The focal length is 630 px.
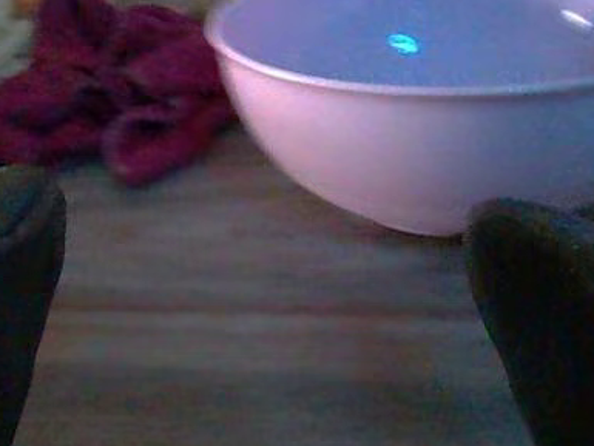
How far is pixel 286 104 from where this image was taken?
14.5cm

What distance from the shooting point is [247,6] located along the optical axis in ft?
0.68

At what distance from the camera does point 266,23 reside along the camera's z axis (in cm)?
20.9

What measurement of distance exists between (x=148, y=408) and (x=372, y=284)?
67 mm

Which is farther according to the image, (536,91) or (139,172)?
(139,172)

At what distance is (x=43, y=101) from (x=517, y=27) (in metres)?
0.18

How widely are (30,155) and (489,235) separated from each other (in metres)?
0.19

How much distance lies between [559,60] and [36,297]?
7.29 inches

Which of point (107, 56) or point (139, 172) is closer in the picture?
point (139, 172)

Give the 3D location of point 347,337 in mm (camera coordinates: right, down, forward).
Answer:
(12, 28, 158)

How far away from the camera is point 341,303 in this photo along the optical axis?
0.550 feet

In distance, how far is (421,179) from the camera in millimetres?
145

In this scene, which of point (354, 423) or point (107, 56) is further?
point (107, 56)

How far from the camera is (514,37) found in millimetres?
220

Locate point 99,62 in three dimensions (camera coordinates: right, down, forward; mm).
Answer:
(-85, -69, 258)

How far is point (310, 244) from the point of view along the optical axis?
0.19 metres

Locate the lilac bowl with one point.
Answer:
[472, 76]

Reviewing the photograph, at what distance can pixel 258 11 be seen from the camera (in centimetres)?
21.0
